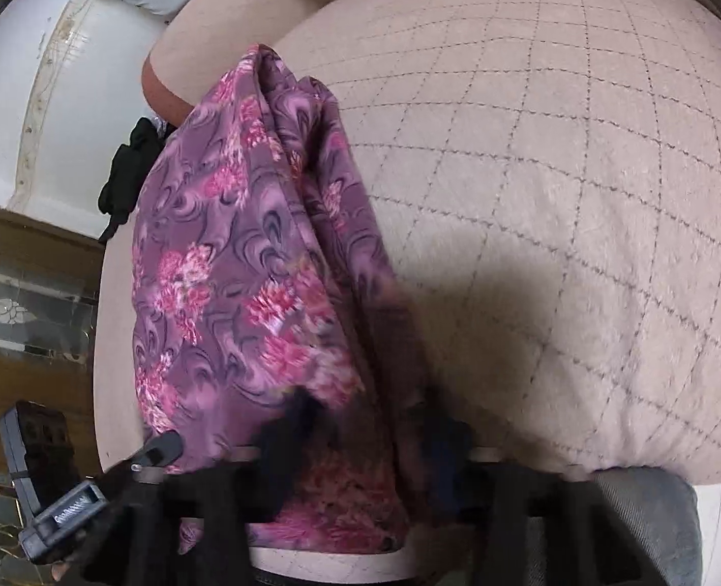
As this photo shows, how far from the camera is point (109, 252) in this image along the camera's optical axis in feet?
1.81

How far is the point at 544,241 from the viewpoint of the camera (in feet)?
0.27

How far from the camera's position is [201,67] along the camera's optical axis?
43.3 cm

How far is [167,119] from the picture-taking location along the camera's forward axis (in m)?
0.51

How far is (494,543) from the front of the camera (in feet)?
0.12

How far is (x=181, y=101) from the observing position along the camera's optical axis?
1.582 feet

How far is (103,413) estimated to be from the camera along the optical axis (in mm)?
350

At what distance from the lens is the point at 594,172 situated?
72mm

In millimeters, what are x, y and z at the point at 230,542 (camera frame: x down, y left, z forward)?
(43, 23, 38)

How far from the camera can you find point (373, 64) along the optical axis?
143mm
